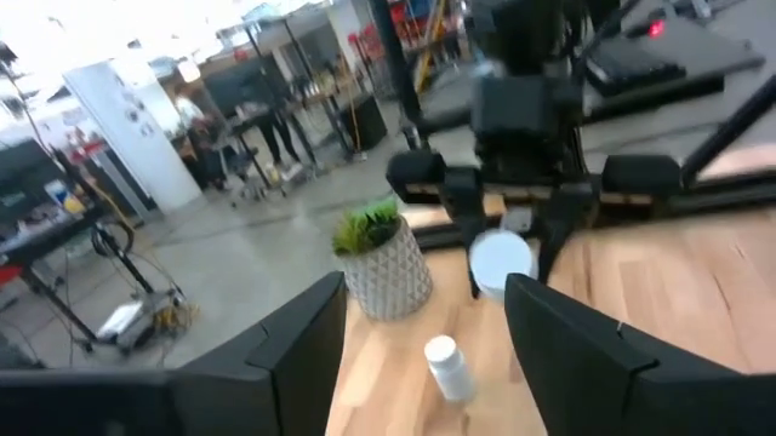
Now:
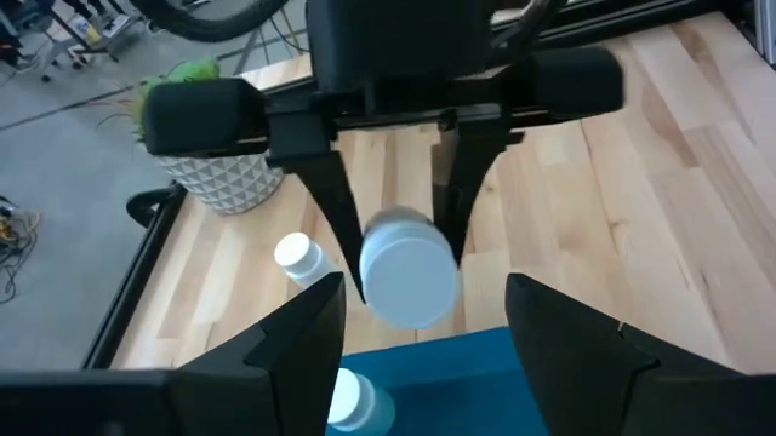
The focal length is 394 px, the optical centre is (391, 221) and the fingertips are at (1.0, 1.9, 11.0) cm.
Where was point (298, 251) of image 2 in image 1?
[446, 351]
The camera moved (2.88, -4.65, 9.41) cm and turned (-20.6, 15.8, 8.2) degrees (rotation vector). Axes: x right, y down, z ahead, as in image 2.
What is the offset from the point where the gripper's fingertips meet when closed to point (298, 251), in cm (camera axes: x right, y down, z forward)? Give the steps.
In image 1: (446, 351)
Lens distortion: small
Without the rotation = (446, 351) rotated by (20.6, -15.8, -8.2) degrees = (343, 203)
Disparity in y = 203 − 251 = -48 px
Pixels from centre = 203 − 221 = -18 px
Depth = (focal length × move down − pixels from centre × move ahead) / disparity = (394 × (-4.65) − (-18) × 9.41) / (-48) = (-1832.1 − (-169.38)) / (-48) = -1662.72 / (-48) = 34.6 cm
Right of the camera = (x − centre x) × depth / focal length = (298 − 391) × 34.6 / 394 = -8.2 cm
Down from the camera = (y − centre y) × depth / focal length = (251 − 221) × 34.6 / 394 = 2.6 cm
Offset = (right, down, depth) − fingertips = (-8.2, 2.6, 34.6) − (1.0, 1.9, 11.0) = (-9.2, 0.7, 23.6) cm
Is that point where the fingertips would close? no
